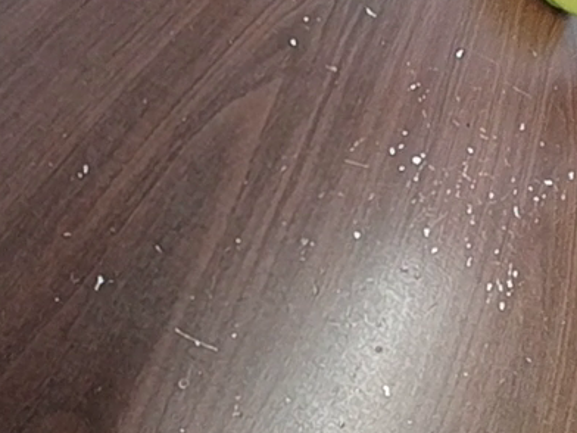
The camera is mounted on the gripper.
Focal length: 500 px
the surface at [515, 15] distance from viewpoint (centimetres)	36.2
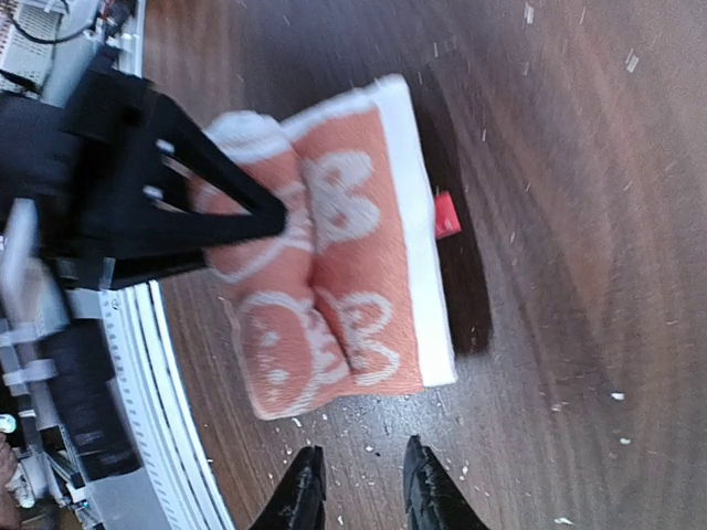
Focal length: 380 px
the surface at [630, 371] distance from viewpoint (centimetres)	11.4
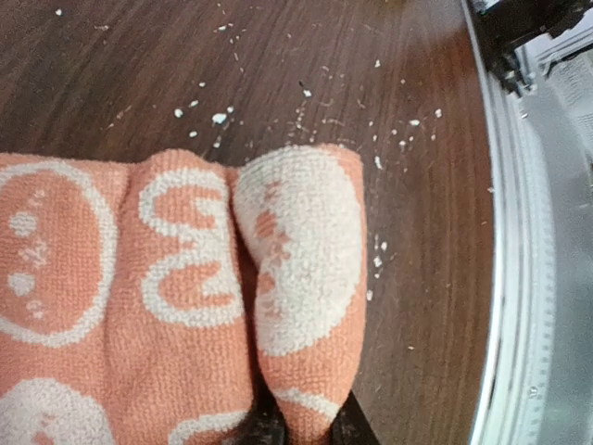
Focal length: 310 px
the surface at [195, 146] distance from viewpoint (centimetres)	10.2
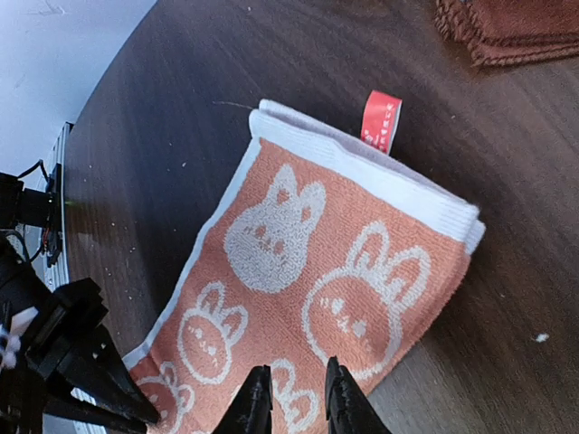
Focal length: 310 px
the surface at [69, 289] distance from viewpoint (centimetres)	14.6
